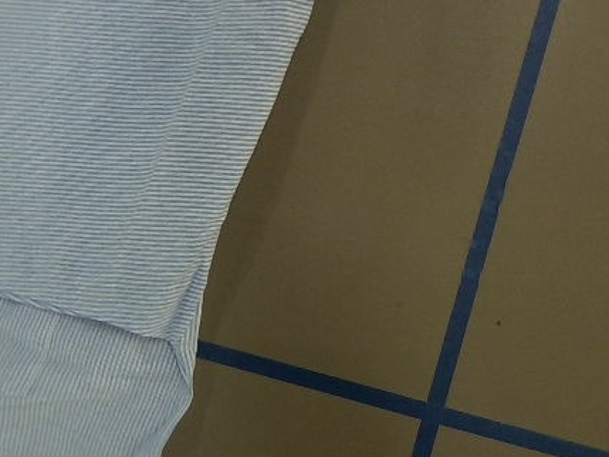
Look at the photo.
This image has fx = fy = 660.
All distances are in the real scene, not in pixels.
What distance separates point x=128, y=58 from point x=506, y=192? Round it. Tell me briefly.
Approximately 9 in.
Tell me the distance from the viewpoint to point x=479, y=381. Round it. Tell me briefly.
It's roughly 14 in from the lens.
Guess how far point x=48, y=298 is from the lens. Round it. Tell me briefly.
Depth: 14 in.
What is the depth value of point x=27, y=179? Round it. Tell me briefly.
14 in, roughly.
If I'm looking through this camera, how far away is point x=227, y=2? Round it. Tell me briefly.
The camera is 14 in from point x=227, y=2.
